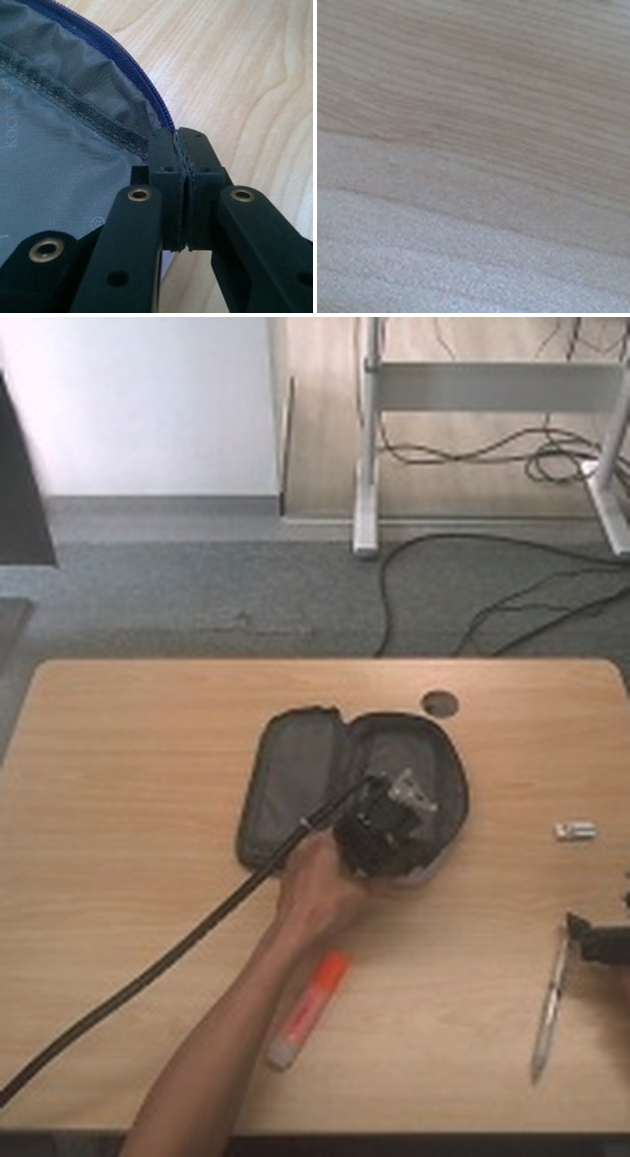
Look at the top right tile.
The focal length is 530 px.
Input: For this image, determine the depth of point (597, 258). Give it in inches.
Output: Roughly 4.0 in from the viewpoint.
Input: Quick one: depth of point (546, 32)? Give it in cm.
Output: It's 13.1 cm away.
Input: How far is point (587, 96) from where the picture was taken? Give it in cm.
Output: About 12.2 cm from the camera.
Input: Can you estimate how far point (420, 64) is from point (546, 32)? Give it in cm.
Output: About 3.2 cm apart.
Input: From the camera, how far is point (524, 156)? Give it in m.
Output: 0.113 m from the camera.
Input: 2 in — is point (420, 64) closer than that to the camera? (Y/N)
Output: N.
